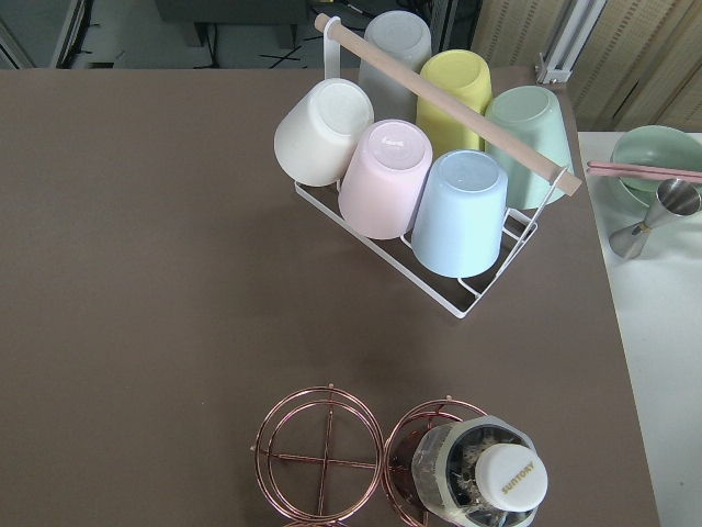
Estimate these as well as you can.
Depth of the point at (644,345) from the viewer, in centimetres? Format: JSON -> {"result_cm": 59.1}
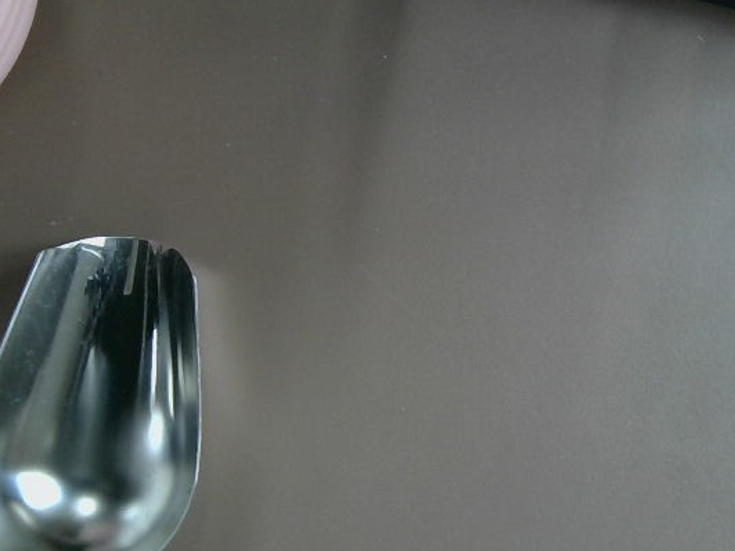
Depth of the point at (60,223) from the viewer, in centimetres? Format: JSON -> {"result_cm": 29.9}
